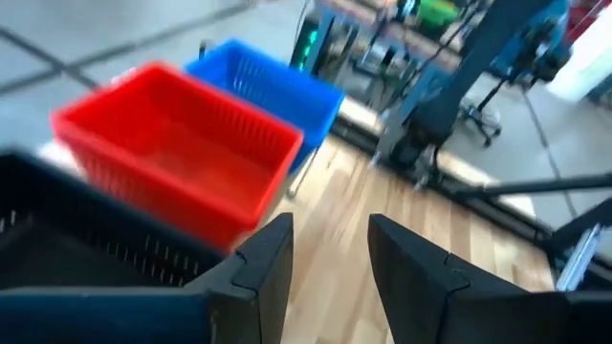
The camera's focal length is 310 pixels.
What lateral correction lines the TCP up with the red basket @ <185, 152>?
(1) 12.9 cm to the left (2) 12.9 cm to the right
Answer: (1)
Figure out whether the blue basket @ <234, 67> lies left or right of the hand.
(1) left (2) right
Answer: (1)
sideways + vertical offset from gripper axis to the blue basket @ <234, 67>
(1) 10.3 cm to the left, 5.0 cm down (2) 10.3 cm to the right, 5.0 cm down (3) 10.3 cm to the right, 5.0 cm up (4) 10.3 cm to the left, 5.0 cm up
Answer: (4)
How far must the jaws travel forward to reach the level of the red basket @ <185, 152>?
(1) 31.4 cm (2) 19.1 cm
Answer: (2)
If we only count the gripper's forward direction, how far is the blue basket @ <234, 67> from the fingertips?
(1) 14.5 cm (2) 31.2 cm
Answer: (2)
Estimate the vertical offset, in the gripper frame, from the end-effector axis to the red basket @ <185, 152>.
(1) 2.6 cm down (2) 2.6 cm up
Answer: (1)
